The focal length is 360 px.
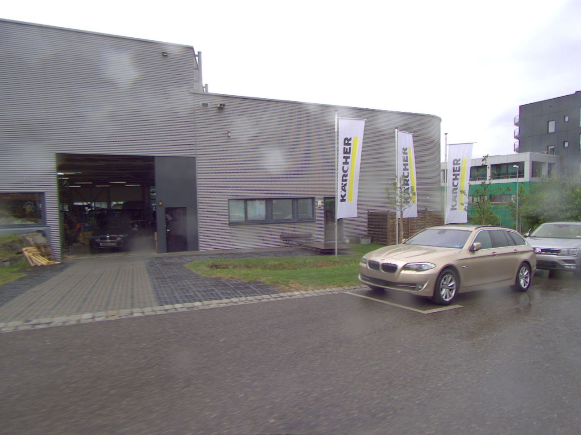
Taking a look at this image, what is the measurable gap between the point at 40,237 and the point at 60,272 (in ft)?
20.3

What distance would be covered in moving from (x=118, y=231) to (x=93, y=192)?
25.9 metres

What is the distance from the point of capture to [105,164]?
71.1 feet

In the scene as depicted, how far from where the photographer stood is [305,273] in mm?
8881

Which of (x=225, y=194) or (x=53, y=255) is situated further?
(x=225, y=194)

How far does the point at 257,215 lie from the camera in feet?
62.7

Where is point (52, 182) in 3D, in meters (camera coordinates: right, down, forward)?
(-10.16, -1.46, 15.10)

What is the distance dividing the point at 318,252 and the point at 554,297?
27.4 feet

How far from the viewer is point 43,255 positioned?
44.8ft

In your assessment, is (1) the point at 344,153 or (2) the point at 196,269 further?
(1) the point at 344,153

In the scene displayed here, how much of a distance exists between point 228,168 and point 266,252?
5683 millimetres

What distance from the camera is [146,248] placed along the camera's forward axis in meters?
17.7

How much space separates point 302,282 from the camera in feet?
26.6

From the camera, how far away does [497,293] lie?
25.1 ft

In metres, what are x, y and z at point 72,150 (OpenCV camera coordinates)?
(-10.42, -3.08, 16.94)

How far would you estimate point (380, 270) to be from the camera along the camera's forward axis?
6.91m

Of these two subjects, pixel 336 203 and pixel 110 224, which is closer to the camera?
pixel 336 203

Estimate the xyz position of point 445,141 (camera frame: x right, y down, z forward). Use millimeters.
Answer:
(8014, -3768, 18661)

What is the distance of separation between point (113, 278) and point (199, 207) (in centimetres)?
944

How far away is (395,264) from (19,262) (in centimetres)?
1297

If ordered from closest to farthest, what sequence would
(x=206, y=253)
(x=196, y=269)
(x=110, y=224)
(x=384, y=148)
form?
(x=196, y=269) → (x=206, y=253) → (x=110, y=224) → (x=384, y=148)

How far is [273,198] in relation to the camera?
1947 centimetres

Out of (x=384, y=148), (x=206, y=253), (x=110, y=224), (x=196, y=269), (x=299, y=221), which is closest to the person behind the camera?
(x=196, y=269)
